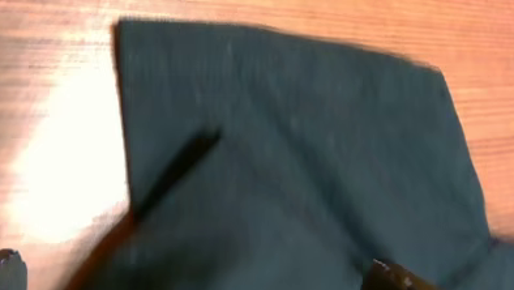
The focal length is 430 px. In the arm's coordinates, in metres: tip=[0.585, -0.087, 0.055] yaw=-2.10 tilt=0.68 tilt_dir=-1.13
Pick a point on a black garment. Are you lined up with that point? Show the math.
Black garment: pixel (333, 186)
Going straight down, the gripper lands at: (125, 233)
Gap right in the image ≈ 0.093 m
Gap up in the image ≈ 0.015 m
Image right, in the arm's axes = (cos(yaw), sin(yaw)) = (cos(-2.10), sin(-2.10)) = (-0.505, -0.863)
Image up, in the arm's axes = (-sin(yaw), cos(yaw)) = (0.863, -0.505)
Move = gap right * image right + gap up * image up = 0.093 * (-0.505, -0.863) + 0.015 * (0.863, -0.505) = (-0.034, -0.088) m
Target = tip + move = (0.585, -0.087) + (-0.034, -0.088) = (0.551, -0.175) m
Distance to move = sqrt((-0.034)^2 + (-0.088)^2) = 0.094 m
Lined up (within 0.02 m)? 0.094 >= 0.02, so no
